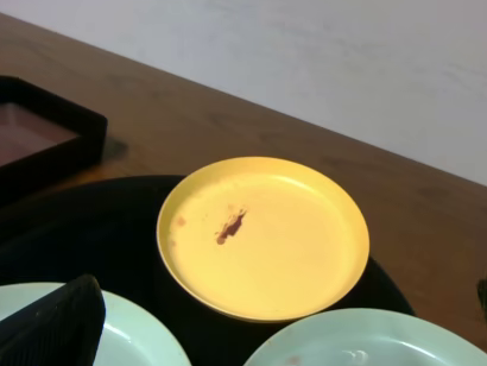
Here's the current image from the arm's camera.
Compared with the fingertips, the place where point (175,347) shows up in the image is lower.
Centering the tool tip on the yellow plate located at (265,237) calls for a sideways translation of 17 millimeters to the left.
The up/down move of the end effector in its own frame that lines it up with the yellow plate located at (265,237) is 146 millimeters down.
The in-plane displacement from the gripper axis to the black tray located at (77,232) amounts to 175 millimeters to the left and 122 millimeters down.
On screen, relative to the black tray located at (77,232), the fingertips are lower.
